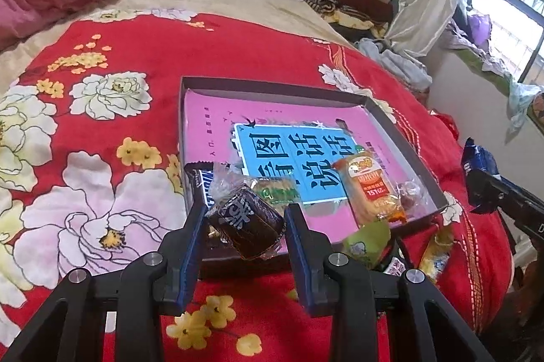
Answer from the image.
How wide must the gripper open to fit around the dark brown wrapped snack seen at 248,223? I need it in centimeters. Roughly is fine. Around 3 centimeters across.
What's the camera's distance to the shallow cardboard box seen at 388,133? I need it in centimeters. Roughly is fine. I'd estimate 36 centimeters.
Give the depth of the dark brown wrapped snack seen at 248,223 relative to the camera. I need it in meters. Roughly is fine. Maybe 0.11 meters.
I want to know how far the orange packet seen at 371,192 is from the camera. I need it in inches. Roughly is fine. Somewhere near 9 inches.
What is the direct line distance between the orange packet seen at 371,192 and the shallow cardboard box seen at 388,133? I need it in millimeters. Straight line: 169 millimeters.
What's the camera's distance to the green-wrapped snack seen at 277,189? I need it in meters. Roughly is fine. The green-wrapped snack seen at 277,189 sits about 0.21 meters away.
